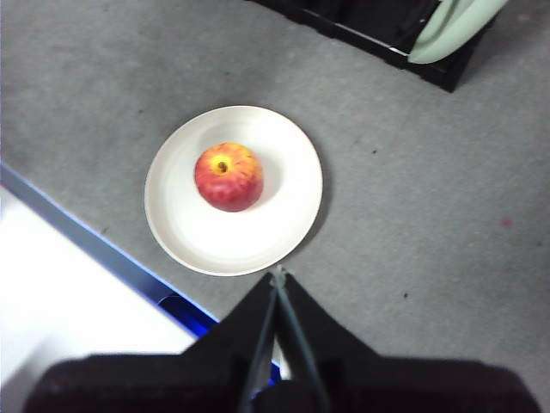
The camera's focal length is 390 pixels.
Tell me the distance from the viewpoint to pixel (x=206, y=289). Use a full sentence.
The camera sees pixel (x=206, y=289) at a depth of 426 mm.
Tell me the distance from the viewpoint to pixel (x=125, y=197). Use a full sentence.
The camera sees pixel (x=125, y=197) at a depth of 468 mm.
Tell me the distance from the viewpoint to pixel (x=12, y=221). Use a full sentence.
The camera sees pixel (x=12, y=221) at a depth of 470 mm.
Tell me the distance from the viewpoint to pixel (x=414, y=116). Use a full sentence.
The camera sees pixel (x=414, y=116) at a depth of 462 mm.
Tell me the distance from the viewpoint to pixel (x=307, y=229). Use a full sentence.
The camera sees pixel (x=307, y=229) at a depth of 415 mm.
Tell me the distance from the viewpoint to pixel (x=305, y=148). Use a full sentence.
The camera sees pixel (x=305, y=148) at a depth of 445 mm.
